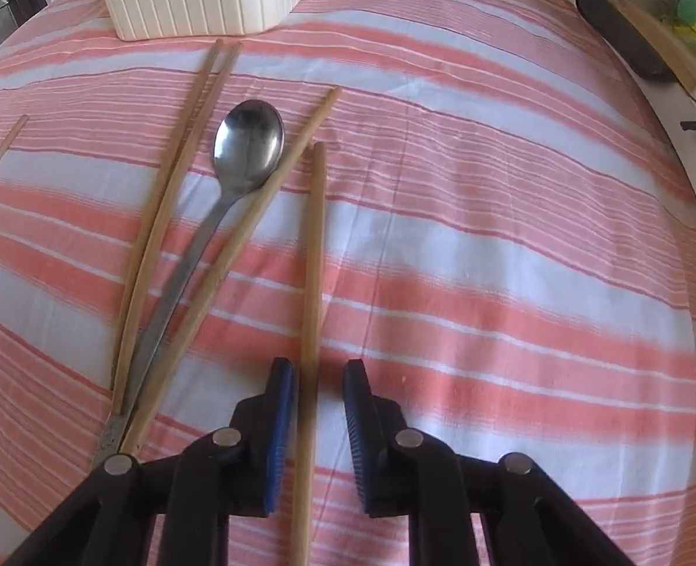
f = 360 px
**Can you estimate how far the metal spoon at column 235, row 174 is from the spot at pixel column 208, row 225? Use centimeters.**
2.7 centimeters.

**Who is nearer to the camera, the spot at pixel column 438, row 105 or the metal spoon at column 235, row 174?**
The metal spoon at column 235, row 174.

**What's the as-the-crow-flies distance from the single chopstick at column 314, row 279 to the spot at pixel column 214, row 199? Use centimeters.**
6.1 centimeters.

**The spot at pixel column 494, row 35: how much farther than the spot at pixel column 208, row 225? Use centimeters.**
9.2 centimeters.

